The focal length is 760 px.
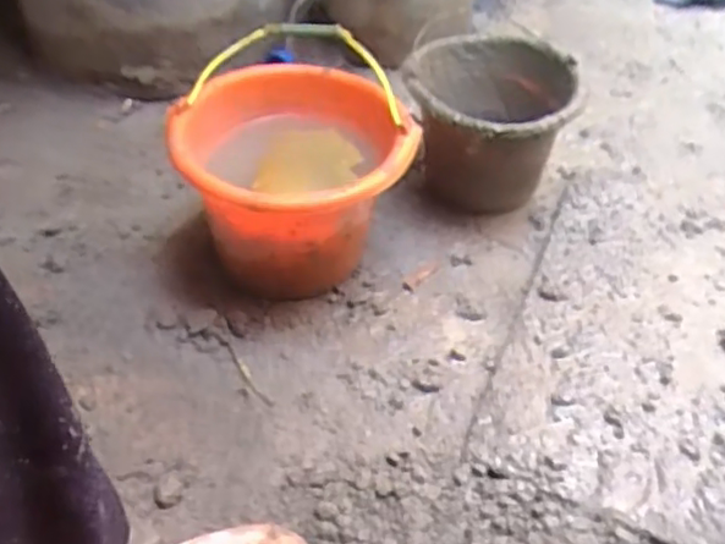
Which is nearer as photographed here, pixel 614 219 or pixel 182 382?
pixel 182 382

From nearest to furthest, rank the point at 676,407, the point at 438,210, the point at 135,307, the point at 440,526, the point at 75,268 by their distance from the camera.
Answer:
the point at 440,526 < the point at 676,407 < the point at 135,307 < the point at 75,268 < the point at 438,210

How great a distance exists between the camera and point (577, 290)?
0.906m

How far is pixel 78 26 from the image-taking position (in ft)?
3.839

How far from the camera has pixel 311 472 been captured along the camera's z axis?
0.718m

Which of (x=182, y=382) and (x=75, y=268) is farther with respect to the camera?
(x=75, y=268)

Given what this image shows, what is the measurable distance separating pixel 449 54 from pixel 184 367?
55.9 cm

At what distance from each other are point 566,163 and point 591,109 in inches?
4.93

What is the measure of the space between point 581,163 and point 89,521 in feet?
3.065

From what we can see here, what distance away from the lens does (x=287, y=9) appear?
4.420ft

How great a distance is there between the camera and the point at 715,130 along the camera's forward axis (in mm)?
1187

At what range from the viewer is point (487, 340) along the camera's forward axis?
873 millimetres

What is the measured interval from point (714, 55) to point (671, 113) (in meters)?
0.229

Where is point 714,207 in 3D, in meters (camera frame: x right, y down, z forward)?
(0.457, -0.085, 1.026)

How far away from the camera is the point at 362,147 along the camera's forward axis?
968 mm

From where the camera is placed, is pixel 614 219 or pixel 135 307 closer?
pixel 135 307

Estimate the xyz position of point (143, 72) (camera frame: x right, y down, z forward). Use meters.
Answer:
(-0.371, -0.338, 1.257)

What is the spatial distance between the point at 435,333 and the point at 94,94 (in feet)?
2.528

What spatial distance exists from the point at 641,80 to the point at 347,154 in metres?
0.621

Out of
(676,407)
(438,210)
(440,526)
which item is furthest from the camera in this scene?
(438,210)

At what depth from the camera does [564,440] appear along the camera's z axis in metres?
0.753

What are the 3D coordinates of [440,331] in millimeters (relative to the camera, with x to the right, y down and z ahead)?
(89, 69, 889)

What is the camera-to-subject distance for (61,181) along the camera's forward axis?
1147 millimetres
